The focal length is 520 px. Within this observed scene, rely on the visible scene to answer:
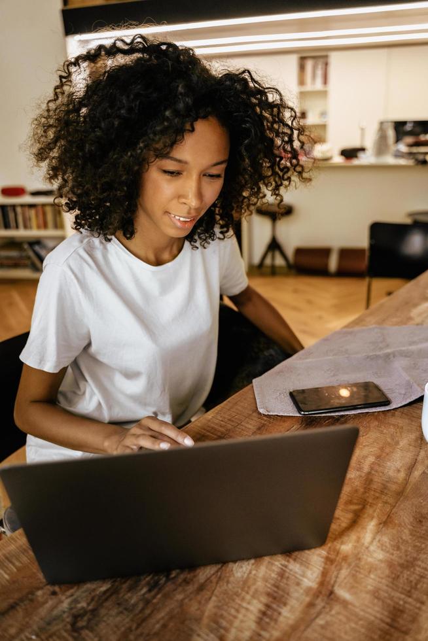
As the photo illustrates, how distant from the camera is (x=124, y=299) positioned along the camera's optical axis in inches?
43.5

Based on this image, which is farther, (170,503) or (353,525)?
(353,525)

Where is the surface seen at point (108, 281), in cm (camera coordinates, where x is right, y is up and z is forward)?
(-22, 8, 109)

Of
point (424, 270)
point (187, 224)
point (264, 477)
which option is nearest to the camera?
point (264, 477)

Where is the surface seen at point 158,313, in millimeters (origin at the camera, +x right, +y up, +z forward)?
(-125, 15, 1161)

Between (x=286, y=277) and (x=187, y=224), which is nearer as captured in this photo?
(x=187, y=224)

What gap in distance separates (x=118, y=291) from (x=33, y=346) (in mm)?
209

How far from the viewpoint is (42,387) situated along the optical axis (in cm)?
103

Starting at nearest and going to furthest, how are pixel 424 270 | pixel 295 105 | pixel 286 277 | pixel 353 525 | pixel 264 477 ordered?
pixel 264 477 < pixel 353 525 < pixel 295 105 < pixel 424 270 < pixel 286 277

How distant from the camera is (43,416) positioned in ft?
3.30

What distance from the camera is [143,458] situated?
1.64ft

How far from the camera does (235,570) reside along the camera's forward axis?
0.62 meters

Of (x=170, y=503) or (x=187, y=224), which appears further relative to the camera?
(x=187, y=224)

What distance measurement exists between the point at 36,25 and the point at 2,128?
960 millimetres

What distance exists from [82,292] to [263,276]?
404 centimetres

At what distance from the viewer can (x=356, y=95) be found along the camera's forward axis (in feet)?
20.4

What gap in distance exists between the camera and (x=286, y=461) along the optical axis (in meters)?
0.54

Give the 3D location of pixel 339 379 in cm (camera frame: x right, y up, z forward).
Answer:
(25, -12, 105)

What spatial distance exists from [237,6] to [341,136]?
3508 mm

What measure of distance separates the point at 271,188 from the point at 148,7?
8.73ft

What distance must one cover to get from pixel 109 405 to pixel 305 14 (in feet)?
9.89

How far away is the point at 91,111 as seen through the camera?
107 centimetres

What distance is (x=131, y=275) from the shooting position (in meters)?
1.13
